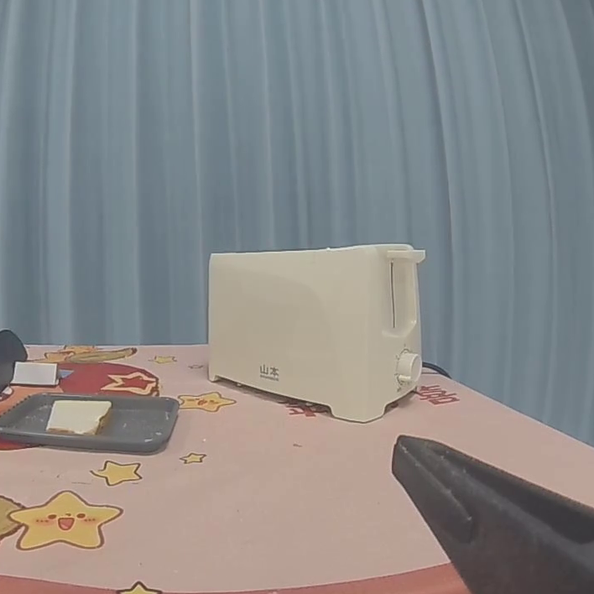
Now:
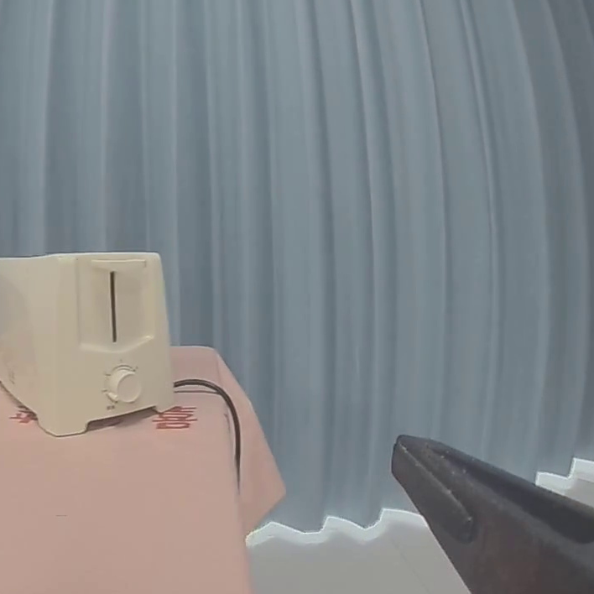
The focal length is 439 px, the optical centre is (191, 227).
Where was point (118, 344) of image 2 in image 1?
[398, 330]
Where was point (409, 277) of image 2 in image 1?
[482, 270]
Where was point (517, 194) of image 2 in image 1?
[572, 192]
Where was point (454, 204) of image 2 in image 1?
[520, 201]
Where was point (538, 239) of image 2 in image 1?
[590, 234]
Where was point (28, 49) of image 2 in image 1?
[111, 45]
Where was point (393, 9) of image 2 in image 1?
[460, 16]
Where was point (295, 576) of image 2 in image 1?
hidden
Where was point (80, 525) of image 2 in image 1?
hidden
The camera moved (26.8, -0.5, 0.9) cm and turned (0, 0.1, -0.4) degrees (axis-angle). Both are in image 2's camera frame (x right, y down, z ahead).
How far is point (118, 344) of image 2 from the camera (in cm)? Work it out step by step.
Match in image 1: (398, 330)
Lens distortion: too large to triangulate
Depth by eye ≈ 38.9 cm
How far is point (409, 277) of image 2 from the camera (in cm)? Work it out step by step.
Match in image 1: (482, 270)
Lens distortion: too large to triangulate
Depth by eye ≈ 123.7 cm
